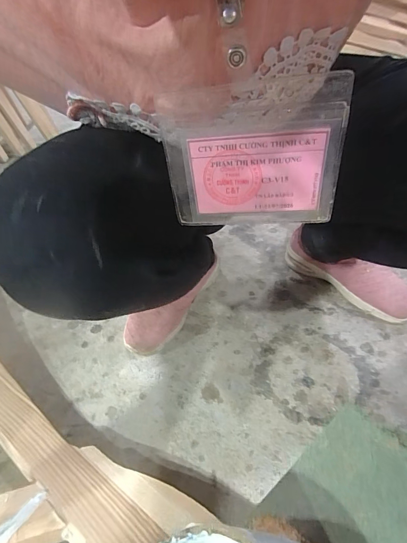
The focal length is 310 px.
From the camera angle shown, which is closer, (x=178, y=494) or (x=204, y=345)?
(x=178, y=494)

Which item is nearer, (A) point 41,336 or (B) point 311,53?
(B) point 311,53

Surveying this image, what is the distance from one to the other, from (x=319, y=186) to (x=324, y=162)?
1.5cm

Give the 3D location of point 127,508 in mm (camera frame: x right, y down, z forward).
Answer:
(-74, 232, 306)

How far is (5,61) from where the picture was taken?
0.622 feet

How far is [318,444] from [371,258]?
0.256 meters

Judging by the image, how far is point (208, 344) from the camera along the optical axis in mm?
493

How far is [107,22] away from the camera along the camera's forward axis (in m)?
0.163

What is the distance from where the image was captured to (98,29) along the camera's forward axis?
6.49 inches

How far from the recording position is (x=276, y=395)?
16.62 inches

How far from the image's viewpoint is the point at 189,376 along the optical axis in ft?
1.485

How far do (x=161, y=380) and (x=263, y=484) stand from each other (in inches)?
7.16

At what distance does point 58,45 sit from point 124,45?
0.034 m

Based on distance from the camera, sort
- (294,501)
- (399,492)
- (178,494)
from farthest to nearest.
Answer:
1. (178,494)
2. (294,501)
3. (399,492)

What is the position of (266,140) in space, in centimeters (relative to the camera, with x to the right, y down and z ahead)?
(3.6, -7.4, 17.6)

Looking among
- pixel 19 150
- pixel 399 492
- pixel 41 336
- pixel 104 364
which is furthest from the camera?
pixel 19 150

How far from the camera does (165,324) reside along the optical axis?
47.9 cm

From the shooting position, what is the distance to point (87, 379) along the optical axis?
0.461 metres

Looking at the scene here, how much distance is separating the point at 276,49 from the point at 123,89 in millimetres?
94

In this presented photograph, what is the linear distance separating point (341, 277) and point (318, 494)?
1.403ft

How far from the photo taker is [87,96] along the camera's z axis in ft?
0.637

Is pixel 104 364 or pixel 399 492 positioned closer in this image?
pixel 399 492

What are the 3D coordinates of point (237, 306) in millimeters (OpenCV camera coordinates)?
(59, 61, 542)
